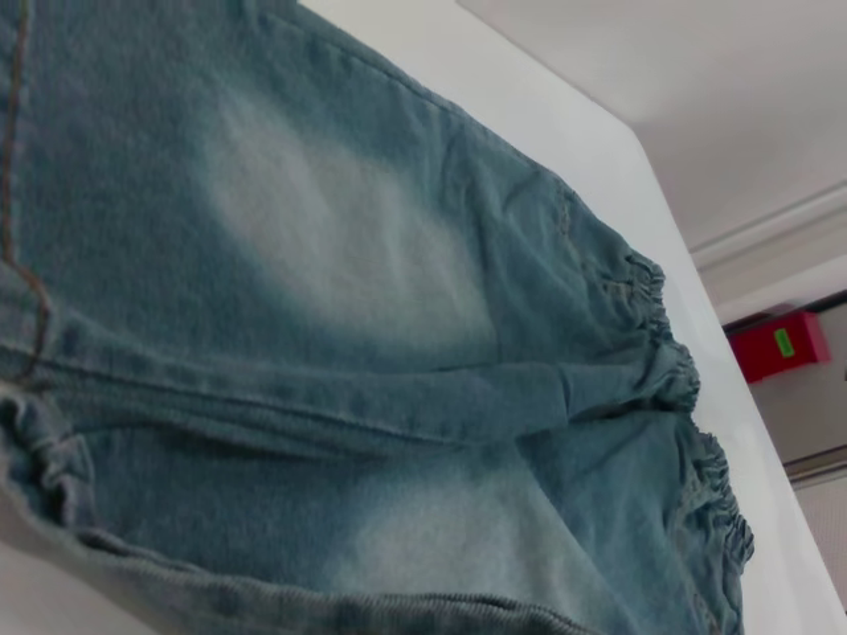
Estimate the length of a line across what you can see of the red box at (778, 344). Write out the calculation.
True span ≈ 15.2 cm
Opposite edges: (771, 321), (787, 369)
Span in the image = √((787 − 771)² + (369 − 321)²) = 51 px
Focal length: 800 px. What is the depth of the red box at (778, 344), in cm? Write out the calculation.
Distance from the camera = focal length × true span ÷ span in the image = 800 × 15.2 ÷ 51 = 238.4 cm
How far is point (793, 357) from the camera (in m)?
2.47
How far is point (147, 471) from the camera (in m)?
0.20
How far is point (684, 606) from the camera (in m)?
0.43
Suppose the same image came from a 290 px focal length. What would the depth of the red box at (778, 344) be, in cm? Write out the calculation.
Distance from the camera = focal length × true span ÷ span in the image = 290 × 15.2 ÷ 51 = 86.4 cm
